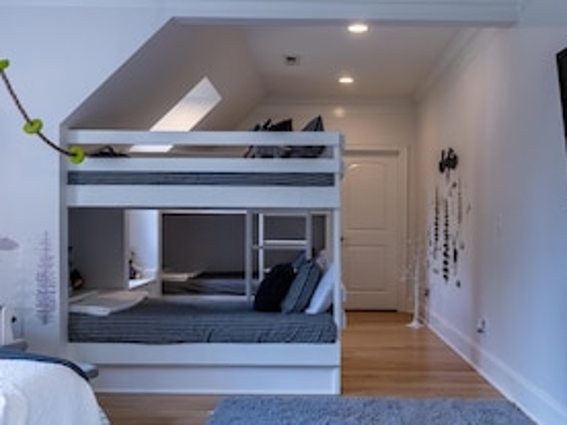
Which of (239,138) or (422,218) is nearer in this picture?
(239,138)

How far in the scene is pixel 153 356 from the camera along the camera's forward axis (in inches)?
143

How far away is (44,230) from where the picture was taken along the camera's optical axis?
3.58 metres

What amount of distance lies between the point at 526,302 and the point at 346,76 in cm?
341

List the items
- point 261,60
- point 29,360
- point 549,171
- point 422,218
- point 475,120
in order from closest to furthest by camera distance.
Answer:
point 29,360 → point 549,171 → point 475,120 → point 261,60 → point 422,218

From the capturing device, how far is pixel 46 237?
358 centimetres

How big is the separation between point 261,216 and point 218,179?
1.93 m

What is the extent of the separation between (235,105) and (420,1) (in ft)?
10.3

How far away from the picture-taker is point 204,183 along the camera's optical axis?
3.56 meters

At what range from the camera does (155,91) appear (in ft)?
14.5

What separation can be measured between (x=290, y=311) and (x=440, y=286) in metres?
2.29

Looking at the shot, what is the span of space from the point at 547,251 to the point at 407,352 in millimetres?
2138

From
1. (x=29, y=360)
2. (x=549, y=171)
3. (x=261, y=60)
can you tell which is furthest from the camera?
(x=261, y=60)

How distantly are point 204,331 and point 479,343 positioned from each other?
201 cm

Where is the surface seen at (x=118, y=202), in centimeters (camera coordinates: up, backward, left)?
(6, -362, 100)

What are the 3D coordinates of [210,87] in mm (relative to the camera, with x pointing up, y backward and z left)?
(1124, -5238, 631)

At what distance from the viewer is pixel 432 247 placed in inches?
235

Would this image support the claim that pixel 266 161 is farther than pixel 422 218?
No

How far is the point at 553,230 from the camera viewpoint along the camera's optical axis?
279 centimetres

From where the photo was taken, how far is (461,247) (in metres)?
4.78

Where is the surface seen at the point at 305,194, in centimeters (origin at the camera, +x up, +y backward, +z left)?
(11, -354, -15)

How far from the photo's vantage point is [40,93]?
3.59 m

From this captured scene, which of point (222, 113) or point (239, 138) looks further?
point (222, 113)
